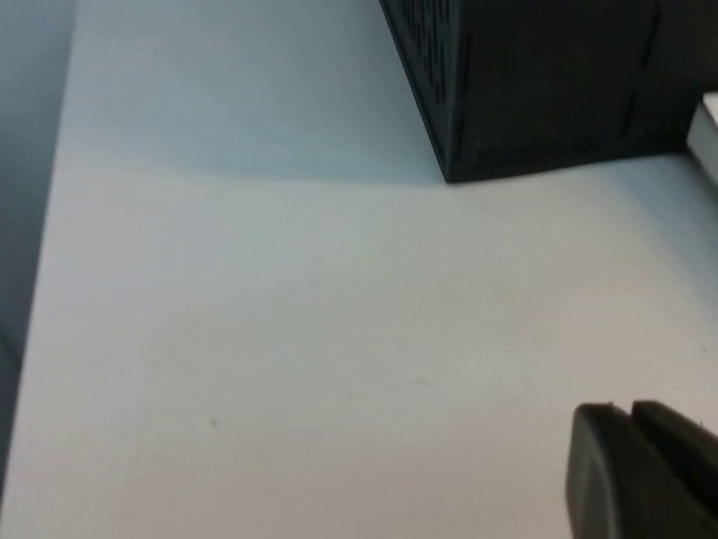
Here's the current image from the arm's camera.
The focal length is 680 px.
Find the distance between pixel x=342, y=364 and the camera. A rough figure will do.

Around 27cm

Checking: how far is pixel x=669, y=221 from pixel x=311, y=53? A rough figure will do.

Around 23cm

Tell me the distance from the camera to pixel x=63, y=199. A rough figure will do.

Around 33cm

